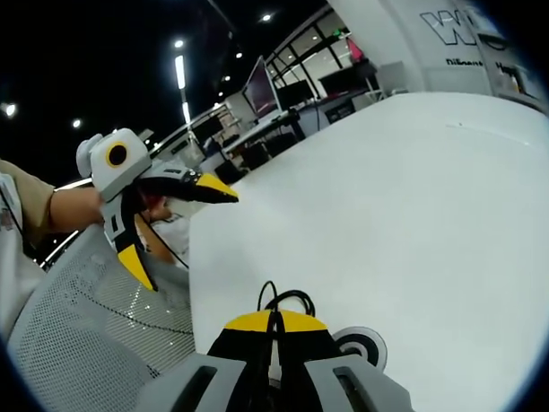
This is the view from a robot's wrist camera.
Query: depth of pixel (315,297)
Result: It's about 14.2 centimeters away.
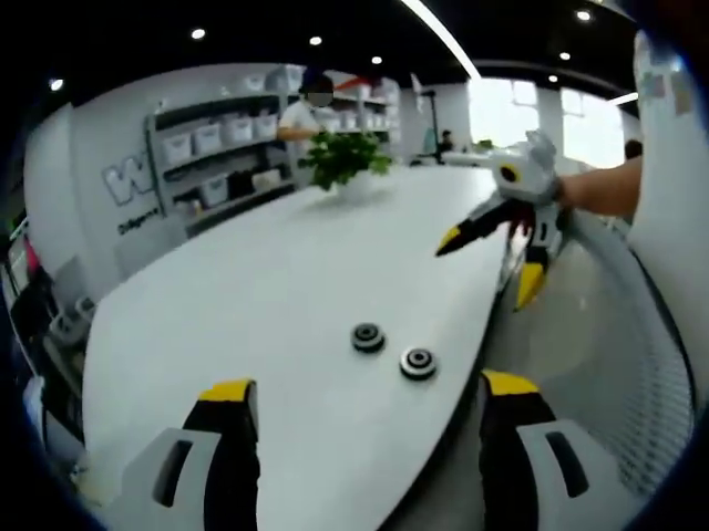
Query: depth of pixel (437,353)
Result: It's about 27.2 centimeters away.
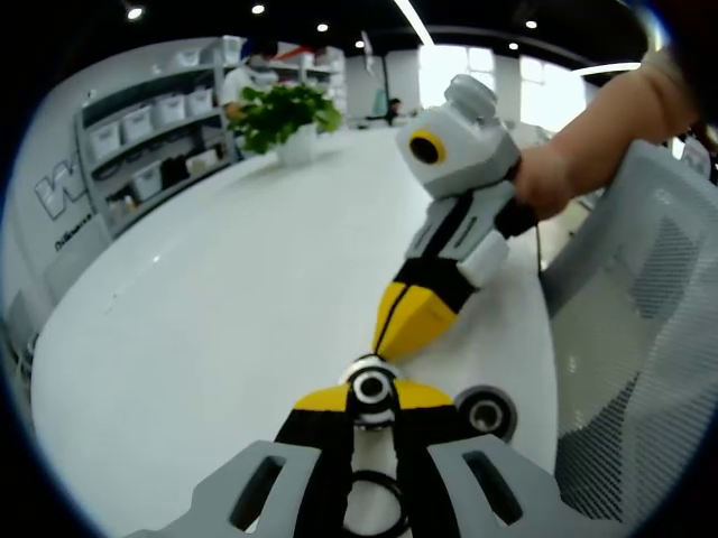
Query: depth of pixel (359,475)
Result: It's about 9.6 centimeters away.
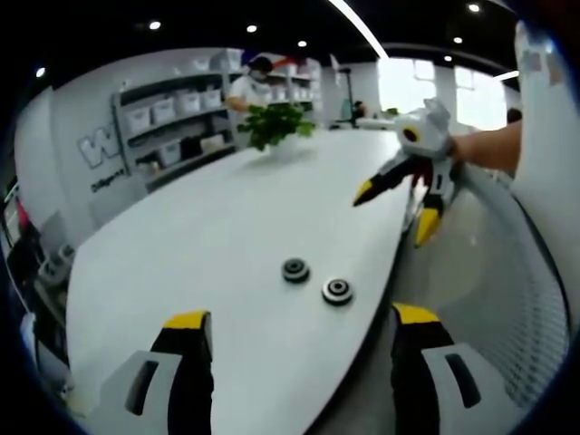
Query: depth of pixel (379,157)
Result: It's about 80.4 centimeters away.
